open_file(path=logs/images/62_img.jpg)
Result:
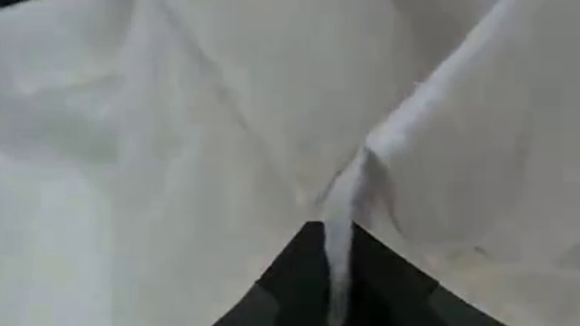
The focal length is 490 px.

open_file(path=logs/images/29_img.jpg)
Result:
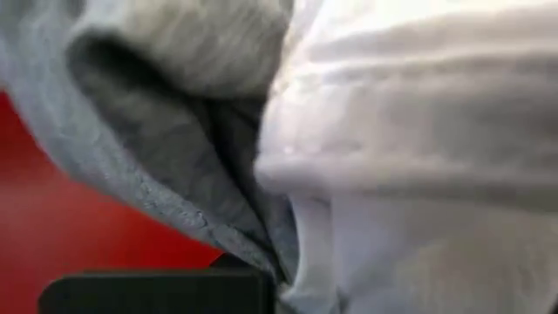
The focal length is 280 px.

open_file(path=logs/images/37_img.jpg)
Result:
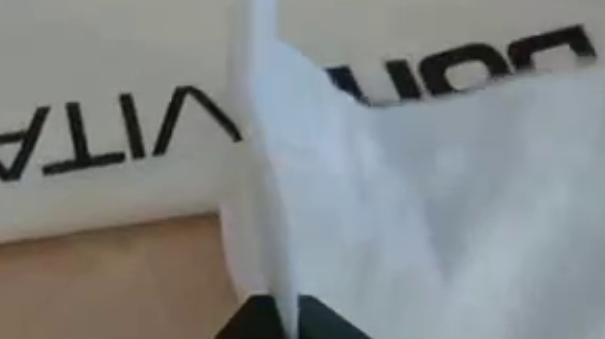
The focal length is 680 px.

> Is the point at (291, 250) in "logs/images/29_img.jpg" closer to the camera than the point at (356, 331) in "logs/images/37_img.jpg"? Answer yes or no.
Yes
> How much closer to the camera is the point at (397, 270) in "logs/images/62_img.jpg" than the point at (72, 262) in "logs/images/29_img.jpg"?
0.142 meters
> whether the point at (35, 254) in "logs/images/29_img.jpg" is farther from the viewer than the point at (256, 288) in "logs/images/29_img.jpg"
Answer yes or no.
Yes
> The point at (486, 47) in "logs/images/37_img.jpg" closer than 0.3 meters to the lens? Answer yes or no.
Yes
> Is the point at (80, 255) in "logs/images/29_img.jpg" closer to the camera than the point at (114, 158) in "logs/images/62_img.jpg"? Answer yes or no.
No
